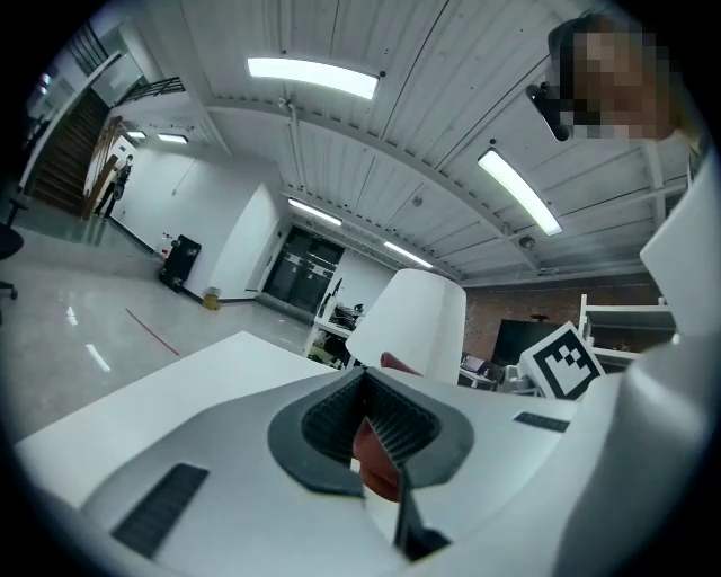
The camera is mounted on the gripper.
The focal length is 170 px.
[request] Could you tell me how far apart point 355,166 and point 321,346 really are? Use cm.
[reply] around 260.9 centimeters
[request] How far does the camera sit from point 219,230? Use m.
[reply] around 2.293 meters
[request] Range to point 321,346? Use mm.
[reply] around 2159 millimeters
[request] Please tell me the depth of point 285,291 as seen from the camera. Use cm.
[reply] around 431.7 centimeters
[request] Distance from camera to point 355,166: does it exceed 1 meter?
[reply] yes
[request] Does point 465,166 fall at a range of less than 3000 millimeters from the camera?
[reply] yes
